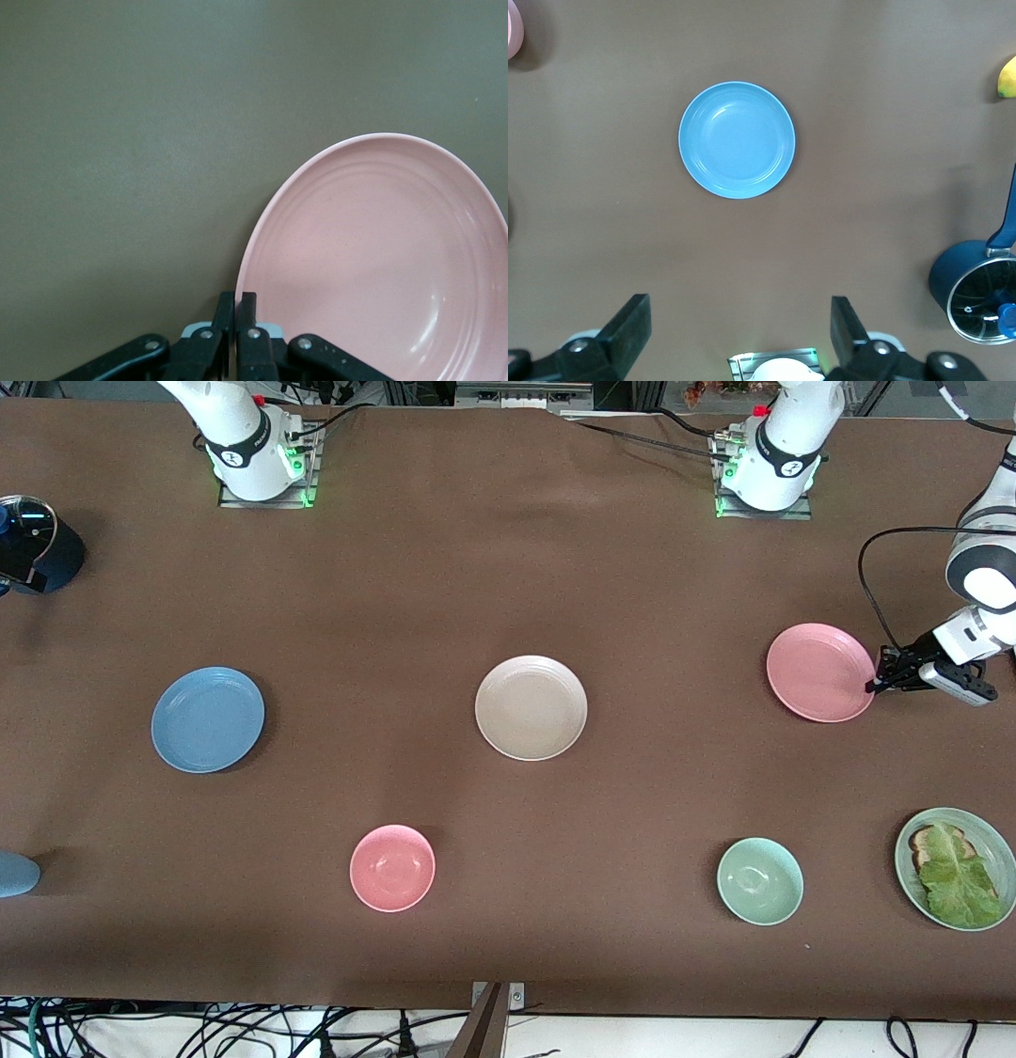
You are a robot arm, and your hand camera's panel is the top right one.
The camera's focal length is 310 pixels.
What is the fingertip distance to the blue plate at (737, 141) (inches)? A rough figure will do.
Estimated at 16 inches.
